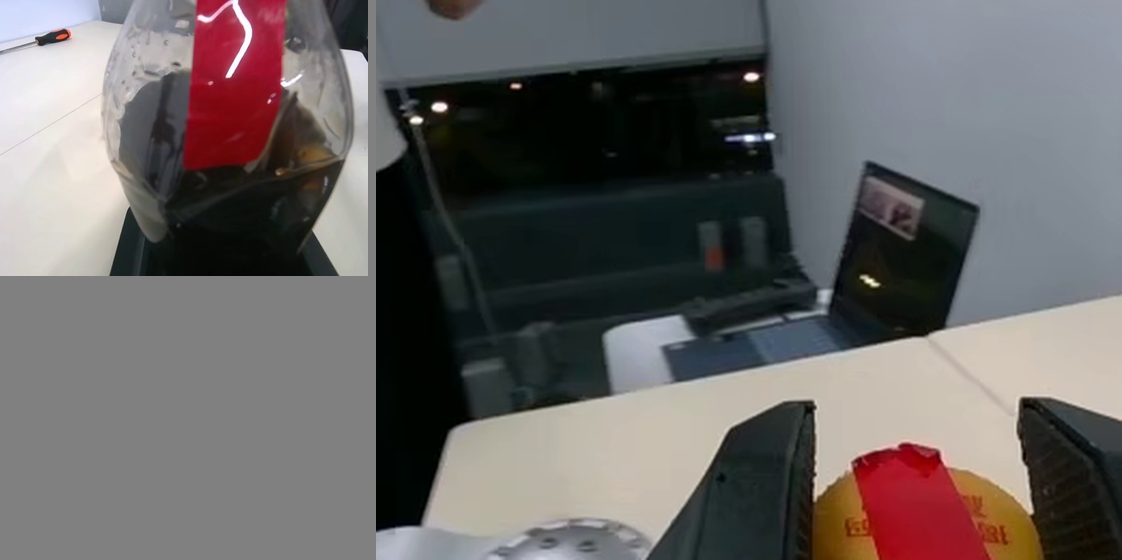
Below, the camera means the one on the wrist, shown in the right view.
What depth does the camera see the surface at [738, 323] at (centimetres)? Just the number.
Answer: 107.7
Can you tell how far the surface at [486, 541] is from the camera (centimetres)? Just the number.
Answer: 27.4
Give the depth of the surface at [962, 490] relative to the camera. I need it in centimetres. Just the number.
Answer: 8.9
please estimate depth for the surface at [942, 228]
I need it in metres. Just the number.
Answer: 0.914
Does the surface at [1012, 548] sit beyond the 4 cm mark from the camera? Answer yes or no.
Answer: Yes.
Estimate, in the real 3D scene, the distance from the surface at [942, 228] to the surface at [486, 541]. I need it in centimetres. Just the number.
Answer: 71.7
